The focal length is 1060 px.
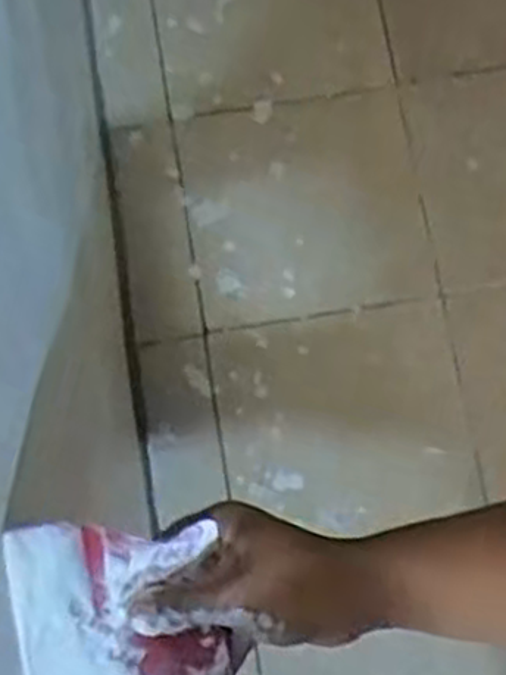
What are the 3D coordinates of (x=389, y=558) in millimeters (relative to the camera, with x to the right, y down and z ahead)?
(63, 102, 480)

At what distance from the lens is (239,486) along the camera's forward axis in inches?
49.30

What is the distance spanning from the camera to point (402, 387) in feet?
4.10

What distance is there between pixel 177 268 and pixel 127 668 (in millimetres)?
865

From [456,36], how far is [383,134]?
17.3cm

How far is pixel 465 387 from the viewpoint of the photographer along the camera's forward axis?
48.99 inches

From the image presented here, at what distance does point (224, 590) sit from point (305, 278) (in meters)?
0.86

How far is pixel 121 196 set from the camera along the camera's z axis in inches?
54.39

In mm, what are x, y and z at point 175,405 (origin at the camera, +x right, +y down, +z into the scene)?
(-92, 82, 1276)

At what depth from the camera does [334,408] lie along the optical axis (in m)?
1.25

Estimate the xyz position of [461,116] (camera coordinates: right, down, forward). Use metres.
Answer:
(0.248, -0.259, 1.297)

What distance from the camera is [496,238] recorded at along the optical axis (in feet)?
4.28

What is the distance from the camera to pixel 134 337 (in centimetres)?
127.5

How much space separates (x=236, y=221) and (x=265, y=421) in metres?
0.26

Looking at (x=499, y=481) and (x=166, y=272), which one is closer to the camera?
(x=499, y=481)

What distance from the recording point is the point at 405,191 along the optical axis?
52.72 inches

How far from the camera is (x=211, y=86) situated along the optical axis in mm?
1431

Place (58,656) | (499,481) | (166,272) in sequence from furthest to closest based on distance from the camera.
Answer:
(166,272)
(499,481)
(58,656)

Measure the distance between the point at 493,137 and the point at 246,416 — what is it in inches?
17.47

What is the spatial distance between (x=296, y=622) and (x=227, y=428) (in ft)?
2.58

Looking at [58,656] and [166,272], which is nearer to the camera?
[58,656]

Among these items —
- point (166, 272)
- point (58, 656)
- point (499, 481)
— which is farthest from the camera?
point (166, 272)
